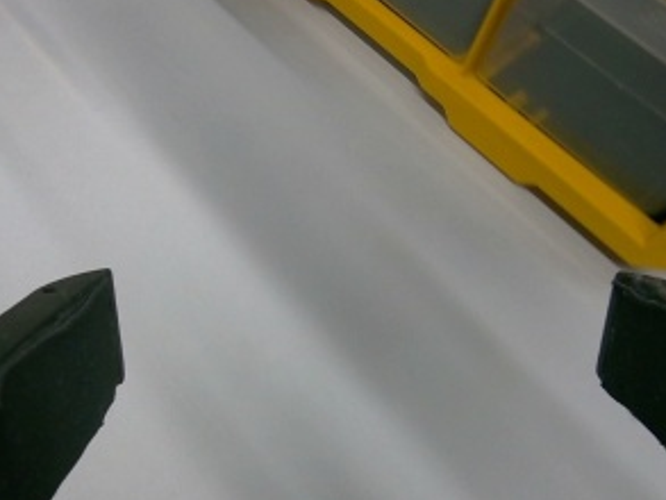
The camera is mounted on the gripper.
Prompt: in the picture how much farther away pixel <337, 10> is than pixel <271, 346>
[a] 11 centimeters [b] 18 centimeters
Response: [a]

Prompt: camera to pixel <596, 278> distance pls
[a] 12 centimeters [b] 52 centimeters [c] 25 centimeters
Response: [c]

Prompt: quick q: pixel <458, 144> farther from cam than pixel <221, 496>?
[a] No [b] Yes
Response: [b]

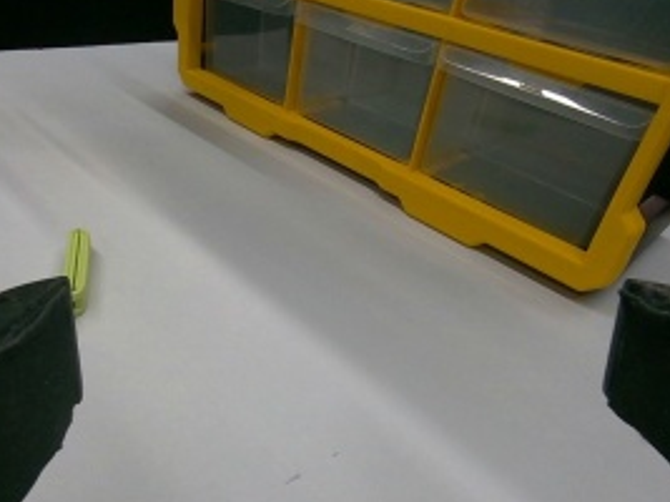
Prompt: in the picture how much farther away pixel <134, 36> is than pixel <322, 463>
[a] 57 centimeters [b] 27 centimeters [c] 83 centimeters [d] 39 centimeters
Response: [a]

Prompt: camera to pixel <473, 460> distance pls
[a] 11 centimeters [b] 21 centimeters
Response: [b]

Prompt: quick q: pixel <357, 490> farther from cam than pixel <510, 31>?
[a] Yes [b] No
Response: [b]

